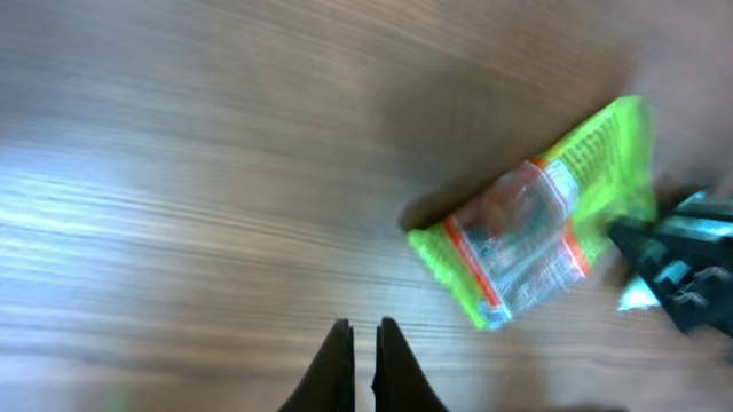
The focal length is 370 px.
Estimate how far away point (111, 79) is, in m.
0.163
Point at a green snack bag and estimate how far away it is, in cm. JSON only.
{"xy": [518, 245], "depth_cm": 25.2}
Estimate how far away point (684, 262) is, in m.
0.227
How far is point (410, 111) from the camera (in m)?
0.211
